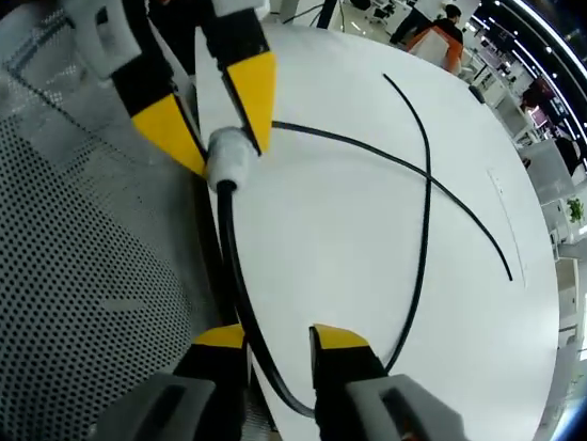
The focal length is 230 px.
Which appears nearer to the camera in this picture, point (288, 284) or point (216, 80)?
point (288, 284)

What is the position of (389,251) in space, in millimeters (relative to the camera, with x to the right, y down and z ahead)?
(100, 32, 220)

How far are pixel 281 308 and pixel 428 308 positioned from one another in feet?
0.551

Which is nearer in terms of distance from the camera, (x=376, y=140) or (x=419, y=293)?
(x=419, y=293)

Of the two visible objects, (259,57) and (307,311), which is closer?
(259,57)

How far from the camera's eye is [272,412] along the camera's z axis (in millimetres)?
138

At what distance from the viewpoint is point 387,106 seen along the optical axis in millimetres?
323

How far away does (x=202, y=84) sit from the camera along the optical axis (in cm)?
24.5

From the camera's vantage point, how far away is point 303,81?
29.0 centimetres

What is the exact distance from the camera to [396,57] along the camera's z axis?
45.6 cm

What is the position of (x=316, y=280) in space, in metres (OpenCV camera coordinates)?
(0.020, 0.052, 0.192)

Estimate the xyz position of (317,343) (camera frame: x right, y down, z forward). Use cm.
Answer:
(1.1, 5.3, 8.6)

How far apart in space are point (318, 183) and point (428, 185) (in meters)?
0.170

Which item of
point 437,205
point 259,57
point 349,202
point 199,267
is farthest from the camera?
point 437,205

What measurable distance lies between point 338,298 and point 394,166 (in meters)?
0.186

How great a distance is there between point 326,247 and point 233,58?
170mm

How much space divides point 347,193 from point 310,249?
2.97 inches

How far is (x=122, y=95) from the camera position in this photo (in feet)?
0.199

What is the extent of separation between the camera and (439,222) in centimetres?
25.6

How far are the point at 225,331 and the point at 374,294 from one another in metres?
0.155

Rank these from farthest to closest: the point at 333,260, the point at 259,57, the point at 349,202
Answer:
the point at 349,202, the point at 333,260, the point at 259,57

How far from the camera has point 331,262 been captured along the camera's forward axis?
0.659 feet

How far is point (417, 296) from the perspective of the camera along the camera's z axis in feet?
0.680
